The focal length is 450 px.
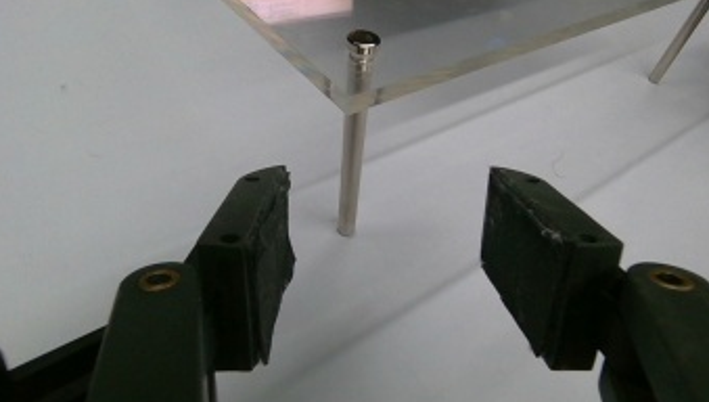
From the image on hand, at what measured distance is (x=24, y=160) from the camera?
14.4 cm

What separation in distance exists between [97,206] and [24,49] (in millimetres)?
80

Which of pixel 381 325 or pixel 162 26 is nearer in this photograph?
pixel 381 325

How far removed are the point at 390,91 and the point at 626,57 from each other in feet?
0.770

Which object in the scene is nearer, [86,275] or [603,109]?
[86,275]

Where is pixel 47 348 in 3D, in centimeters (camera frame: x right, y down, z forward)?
(-7.8, 3.7, 11.4)

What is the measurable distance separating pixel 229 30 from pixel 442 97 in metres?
0.100

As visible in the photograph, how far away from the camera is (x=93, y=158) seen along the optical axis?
150 mm

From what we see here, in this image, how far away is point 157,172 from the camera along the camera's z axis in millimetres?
151

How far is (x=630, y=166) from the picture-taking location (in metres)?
0.207

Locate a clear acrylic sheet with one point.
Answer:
[498, 15]

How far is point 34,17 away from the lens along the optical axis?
0.593ft

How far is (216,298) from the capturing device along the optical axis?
0.073 metres

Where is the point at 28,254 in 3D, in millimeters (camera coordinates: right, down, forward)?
(-92, 15, 127)

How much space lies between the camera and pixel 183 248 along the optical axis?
138mm

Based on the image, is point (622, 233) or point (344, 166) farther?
point (622, 233)

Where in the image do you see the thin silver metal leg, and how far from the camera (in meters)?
(352,149), 0.125 meters

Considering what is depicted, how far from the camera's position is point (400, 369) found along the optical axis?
0.428ft

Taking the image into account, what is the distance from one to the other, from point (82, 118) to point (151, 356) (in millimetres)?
135
